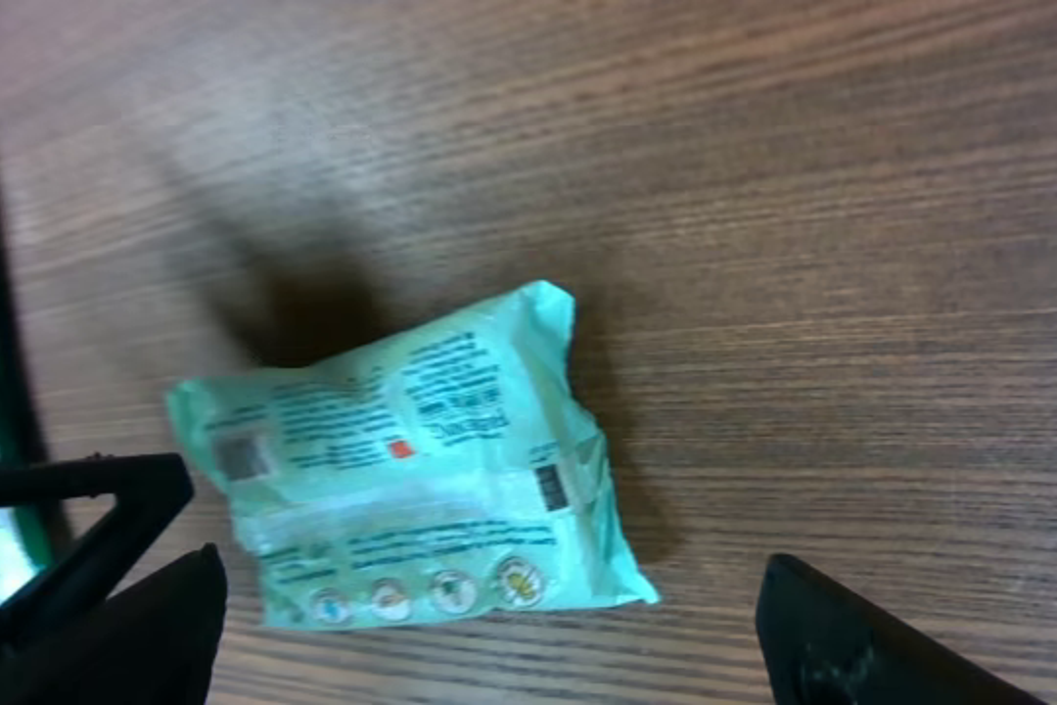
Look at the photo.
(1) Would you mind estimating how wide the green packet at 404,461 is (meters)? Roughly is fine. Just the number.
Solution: 0.07
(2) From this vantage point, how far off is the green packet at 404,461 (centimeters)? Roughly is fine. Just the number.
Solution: 16
